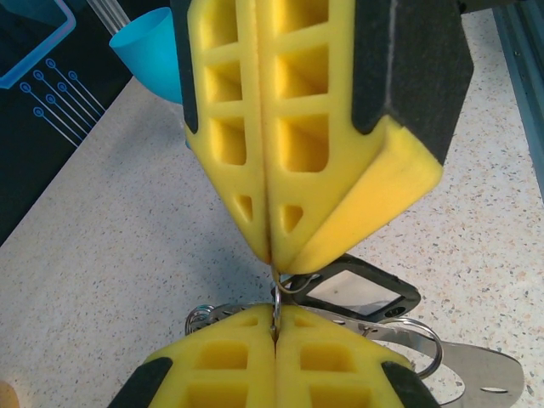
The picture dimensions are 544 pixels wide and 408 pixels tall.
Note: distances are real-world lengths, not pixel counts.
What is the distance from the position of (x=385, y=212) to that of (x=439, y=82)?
0.03 metres

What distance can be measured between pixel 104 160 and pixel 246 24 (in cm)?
58.5

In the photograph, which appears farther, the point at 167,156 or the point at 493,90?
the point at 167,156

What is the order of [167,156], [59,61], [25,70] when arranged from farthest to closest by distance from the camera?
[59,61]
[25,70]
[167,156]

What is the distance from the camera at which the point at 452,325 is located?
231 millimetres

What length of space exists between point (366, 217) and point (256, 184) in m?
0.02

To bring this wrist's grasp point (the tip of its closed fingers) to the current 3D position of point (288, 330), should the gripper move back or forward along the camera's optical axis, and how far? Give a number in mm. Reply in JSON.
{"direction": "back", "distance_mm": 17}

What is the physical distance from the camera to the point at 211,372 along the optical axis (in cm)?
6.1

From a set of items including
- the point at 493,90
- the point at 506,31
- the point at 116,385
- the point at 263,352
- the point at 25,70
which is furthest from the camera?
the point at 25,70

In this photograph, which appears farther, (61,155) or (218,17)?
(61,155)

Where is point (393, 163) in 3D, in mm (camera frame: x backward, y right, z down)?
(-54, 20, -7)

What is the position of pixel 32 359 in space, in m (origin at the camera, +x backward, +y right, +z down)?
(-0.355, -0.259, 0.170)

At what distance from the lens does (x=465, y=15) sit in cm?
44.2

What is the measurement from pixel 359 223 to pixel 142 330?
0.32 meters

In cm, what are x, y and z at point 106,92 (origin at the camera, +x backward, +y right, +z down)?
(-71.5, -36.0, -24.3)

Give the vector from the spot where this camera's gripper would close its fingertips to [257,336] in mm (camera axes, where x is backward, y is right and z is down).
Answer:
(20, -5, -5)

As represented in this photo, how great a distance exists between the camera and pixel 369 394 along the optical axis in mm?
56

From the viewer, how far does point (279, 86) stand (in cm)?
6.0

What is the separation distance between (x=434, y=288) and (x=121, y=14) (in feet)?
2.61

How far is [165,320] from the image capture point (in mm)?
323

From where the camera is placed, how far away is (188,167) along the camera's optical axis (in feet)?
1.53

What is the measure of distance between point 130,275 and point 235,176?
35.4cm

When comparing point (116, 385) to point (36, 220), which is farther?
point (36, 220)

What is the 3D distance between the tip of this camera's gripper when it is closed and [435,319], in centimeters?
19.3

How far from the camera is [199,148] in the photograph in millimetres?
77

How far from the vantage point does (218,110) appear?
0.230 ft

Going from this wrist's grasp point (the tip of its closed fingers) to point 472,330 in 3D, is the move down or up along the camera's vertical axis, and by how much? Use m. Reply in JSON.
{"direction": "down", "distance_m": 0.053}
